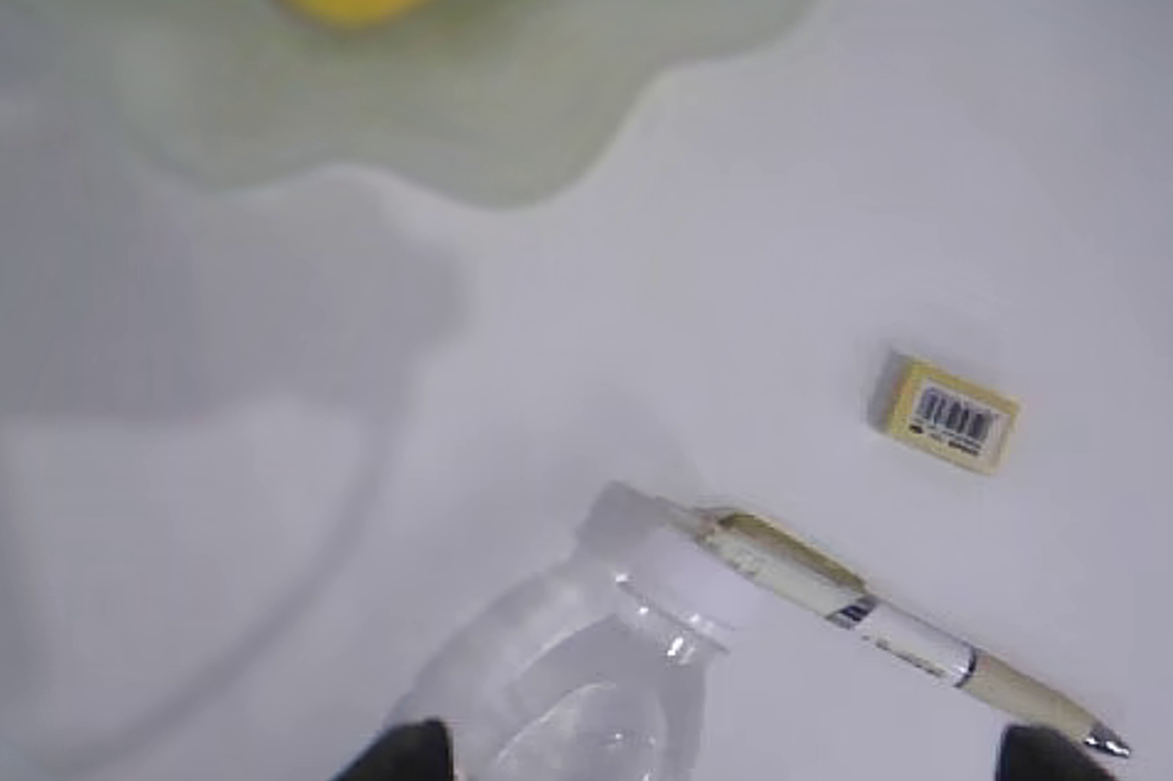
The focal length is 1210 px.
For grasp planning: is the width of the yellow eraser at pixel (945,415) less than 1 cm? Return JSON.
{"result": false}

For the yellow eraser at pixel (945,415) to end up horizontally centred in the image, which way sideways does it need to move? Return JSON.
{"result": "left"}

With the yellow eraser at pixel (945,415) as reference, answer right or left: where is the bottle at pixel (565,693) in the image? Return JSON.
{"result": "left"}

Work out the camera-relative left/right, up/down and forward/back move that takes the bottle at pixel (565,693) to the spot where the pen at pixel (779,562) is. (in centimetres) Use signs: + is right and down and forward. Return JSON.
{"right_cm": 5.9, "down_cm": -3.6, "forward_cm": -0.1}

